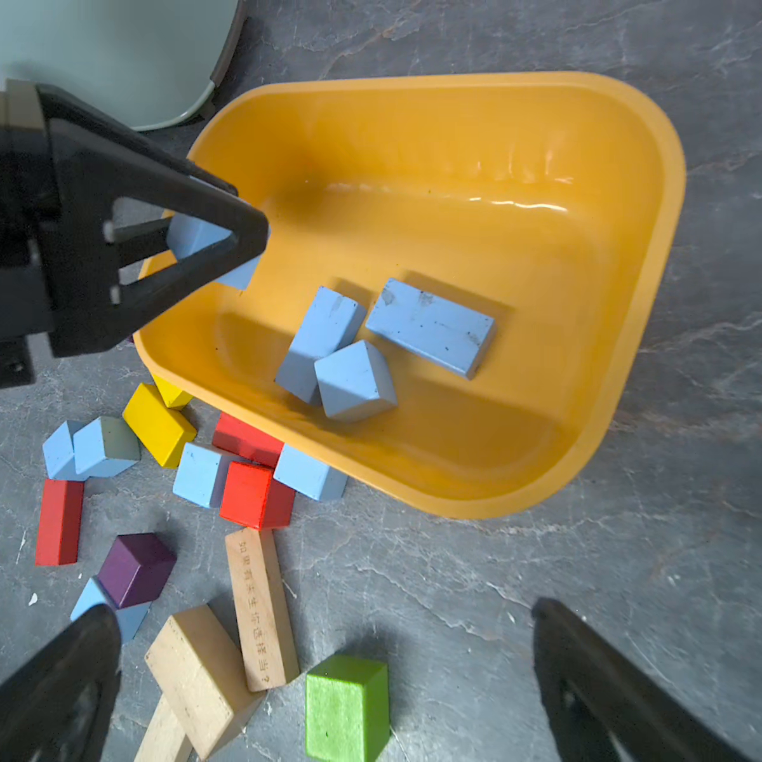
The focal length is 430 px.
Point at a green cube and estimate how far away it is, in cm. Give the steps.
Position in the image: (347, 684)
Edges: (306, 708), (388, 708)
Apparent size = 388 - 306 = 82 px
Real size ≈ 3.7 cm
Depth = focal length * real size / apparent size = 430 * 3.7 / 82 = 19.4 cm
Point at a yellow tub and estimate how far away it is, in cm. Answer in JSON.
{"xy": [500, 188], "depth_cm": 22.1}
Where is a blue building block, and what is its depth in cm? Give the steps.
Position in the image: (415, 319)
Edges: (377, 300), (484, 350)
Apparent size = sqrt((484 - 377)^2 + (350 - 300)^2) = 118 px
Real size ≈ 6.0 cm
Depth = focal length * real size / apparent size = 430 * 6.0 / 118 = 21.9 cm
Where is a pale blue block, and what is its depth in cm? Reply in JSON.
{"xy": [352, 374], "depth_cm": 21.3}
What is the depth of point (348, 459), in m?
0.17
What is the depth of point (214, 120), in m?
0.25
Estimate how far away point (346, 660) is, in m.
0.21
